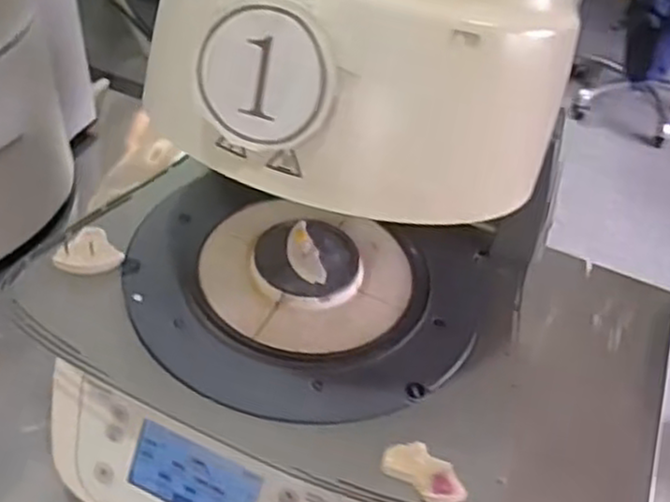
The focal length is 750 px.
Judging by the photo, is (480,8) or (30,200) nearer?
(480,8)

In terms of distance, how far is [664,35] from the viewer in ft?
7.106

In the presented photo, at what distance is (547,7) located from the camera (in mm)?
441

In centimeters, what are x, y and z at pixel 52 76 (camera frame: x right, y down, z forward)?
(-30.4, -18.8, 79.3)

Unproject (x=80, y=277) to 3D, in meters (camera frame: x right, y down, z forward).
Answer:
(-0.191, 0.020, 0.555)

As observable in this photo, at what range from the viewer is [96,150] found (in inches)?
36.80

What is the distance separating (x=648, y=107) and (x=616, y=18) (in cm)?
32.1

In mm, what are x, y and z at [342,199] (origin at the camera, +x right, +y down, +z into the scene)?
(4, -31, 451)

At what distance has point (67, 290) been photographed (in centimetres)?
54.5

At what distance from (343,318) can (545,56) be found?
9.04 inches

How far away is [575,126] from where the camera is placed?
2.683 meters

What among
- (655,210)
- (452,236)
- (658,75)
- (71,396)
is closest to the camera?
(71,396)

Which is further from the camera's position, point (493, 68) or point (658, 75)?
point (658, 75)

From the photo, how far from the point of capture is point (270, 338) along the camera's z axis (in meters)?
0.537

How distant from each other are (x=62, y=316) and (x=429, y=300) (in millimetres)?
274

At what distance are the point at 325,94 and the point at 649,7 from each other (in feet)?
6.799

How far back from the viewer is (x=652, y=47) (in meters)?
2.196

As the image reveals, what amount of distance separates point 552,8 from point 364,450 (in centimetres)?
29.4

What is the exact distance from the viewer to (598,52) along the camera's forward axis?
2652mm

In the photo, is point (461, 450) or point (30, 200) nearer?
point (461, 450)

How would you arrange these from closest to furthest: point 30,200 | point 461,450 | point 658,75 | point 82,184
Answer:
1. point 461,450
2. point 30,200
3. point 82,184
4. point 658,75

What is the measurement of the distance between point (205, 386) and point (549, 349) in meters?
0.405

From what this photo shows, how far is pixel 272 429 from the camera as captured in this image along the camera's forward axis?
1.619 ft
